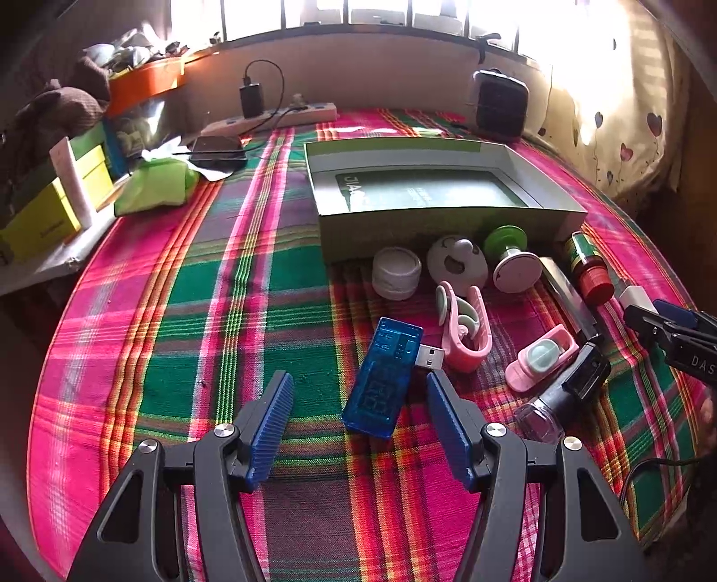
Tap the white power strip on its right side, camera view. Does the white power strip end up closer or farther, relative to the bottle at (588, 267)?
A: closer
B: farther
B
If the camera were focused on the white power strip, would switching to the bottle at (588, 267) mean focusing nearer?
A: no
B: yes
B
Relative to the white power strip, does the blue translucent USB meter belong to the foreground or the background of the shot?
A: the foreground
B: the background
A
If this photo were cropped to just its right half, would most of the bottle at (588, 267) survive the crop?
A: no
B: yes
B
